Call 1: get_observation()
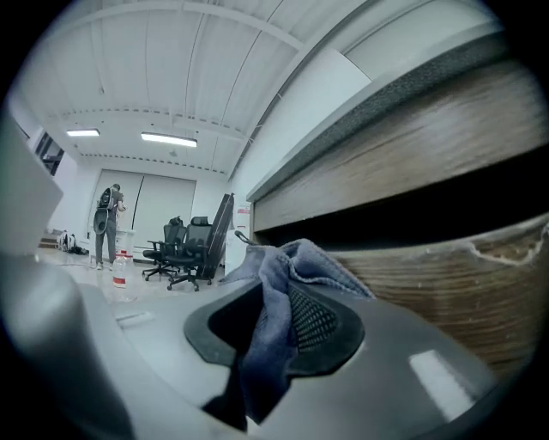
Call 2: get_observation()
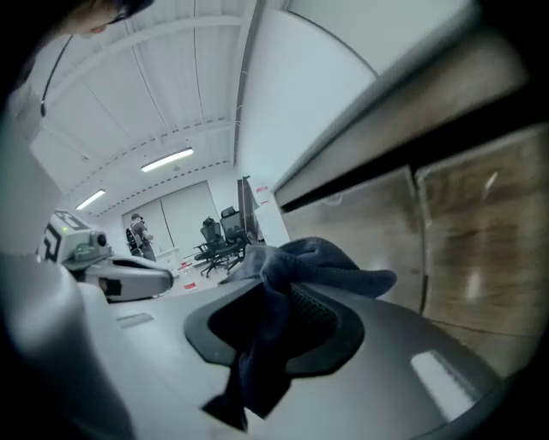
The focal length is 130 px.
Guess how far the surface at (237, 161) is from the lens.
333 cm

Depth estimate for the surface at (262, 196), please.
173 cm

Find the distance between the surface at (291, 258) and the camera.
11 cm

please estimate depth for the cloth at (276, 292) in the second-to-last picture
10 cm

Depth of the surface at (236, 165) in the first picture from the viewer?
311 cm

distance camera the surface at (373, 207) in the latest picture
15 cm

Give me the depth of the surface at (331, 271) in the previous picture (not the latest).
9 cm

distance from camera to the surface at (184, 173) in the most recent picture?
322 cm

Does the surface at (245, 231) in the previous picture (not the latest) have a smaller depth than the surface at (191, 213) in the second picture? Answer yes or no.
yes

